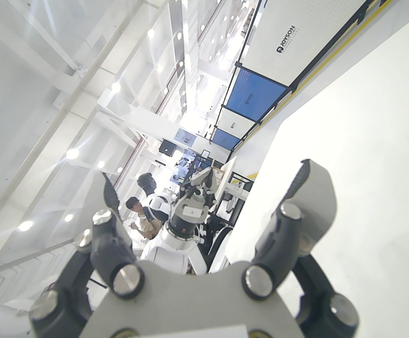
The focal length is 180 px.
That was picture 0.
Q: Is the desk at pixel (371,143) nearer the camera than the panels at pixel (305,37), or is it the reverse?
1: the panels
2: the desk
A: 2
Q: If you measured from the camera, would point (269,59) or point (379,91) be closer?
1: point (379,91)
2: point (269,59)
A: 1
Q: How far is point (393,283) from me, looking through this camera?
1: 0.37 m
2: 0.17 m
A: 2
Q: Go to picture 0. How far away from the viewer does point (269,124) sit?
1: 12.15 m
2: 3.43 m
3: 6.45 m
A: 2
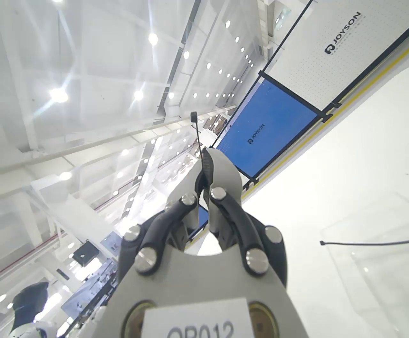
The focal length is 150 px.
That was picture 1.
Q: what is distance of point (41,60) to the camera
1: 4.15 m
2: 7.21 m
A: 1
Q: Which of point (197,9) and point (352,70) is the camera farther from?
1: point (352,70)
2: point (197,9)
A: 2
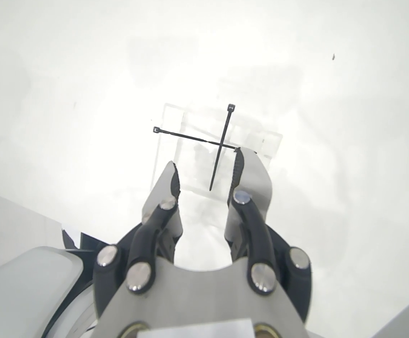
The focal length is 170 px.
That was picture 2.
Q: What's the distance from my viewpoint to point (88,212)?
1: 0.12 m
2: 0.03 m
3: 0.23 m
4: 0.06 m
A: 3
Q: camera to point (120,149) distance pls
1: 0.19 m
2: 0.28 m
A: 1
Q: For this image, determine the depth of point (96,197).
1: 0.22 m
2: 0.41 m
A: 1
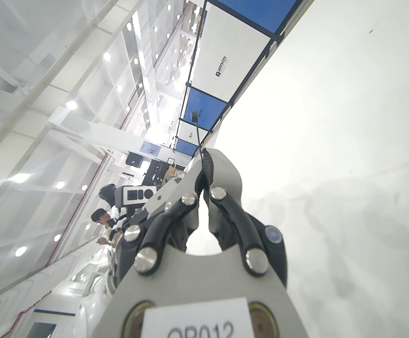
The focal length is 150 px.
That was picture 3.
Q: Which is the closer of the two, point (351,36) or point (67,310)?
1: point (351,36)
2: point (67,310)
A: 1
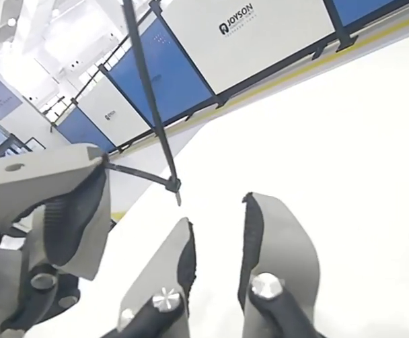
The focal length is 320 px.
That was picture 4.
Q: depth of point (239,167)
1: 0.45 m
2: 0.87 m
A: 1
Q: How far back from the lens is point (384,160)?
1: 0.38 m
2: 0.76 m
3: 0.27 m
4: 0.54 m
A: 3
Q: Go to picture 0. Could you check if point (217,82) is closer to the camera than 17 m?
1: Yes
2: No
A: 1
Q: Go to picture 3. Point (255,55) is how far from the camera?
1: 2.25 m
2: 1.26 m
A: 1
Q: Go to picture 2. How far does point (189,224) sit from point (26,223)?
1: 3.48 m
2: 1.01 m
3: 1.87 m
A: 3
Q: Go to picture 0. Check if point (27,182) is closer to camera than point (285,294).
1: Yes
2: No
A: 2
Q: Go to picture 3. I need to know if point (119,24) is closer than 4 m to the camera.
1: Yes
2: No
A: 2
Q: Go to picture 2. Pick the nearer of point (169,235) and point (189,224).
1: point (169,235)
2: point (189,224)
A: 1
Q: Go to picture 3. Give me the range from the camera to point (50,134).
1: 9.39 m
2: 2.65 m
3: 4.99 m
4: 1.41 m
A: 3
